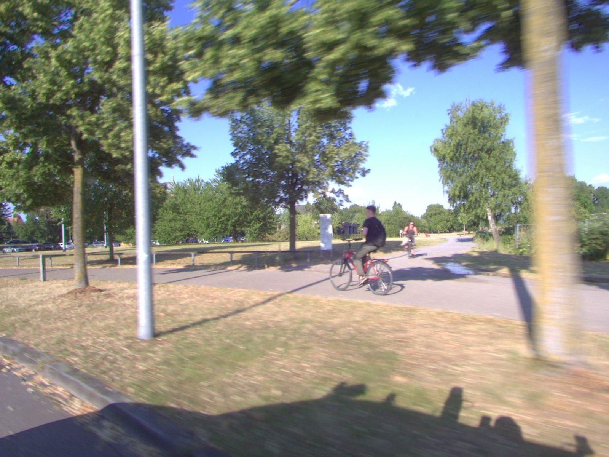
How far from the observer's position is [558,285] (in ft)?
10.0

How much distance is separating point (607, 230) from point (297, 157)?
1277 cm

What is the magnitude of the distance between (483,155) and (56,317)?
28.7 m

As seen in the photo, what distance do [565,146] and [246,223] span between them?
43930 millimetres

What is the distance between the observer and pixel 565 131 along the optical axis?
3.14 m

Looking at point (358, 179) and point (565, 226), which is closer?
point (565, 226)

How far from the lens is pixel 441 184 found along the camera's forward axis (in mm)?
29615

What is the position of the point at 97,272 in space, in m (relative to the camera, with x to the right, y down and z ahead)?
(-8.69, 1.80, 16.10)

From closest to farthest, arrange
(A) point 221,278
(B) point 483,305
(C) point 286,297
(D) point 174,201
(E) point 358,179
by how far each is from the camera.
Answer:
(B) point 483,305, (C) point 286,297, (A) point 221,278, (E) point 358,179, (D) point 174,201

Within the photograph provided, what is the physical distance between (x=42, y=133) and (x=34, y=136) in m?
0.19

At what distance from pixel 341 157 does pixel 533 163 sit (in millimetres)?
12168

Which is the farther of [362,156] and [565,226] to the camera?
[362,156]

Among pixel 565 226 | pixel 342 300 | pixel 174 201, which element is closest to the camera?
pixel 565 226

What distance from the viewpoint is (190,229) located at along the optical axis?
57738 millimetres

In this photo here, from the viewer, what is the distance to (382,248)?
786 cm

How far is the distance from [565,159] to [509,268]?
9.75 metres

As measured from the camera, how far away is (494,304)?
6.57m

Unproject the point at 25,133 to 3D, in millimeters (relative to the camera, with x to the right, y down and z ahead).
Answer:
(-6576, -2143, 9185)

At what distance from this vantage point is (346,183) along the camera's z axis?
15.4 m

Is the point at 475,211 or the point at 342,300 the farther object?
the point at 475,211

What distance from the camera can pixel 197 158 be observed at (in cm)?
963

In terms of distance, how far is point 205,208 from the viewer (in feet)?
154

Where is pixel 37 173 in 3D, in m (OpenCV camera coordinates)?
(-7.00, -1.37, 10.19)
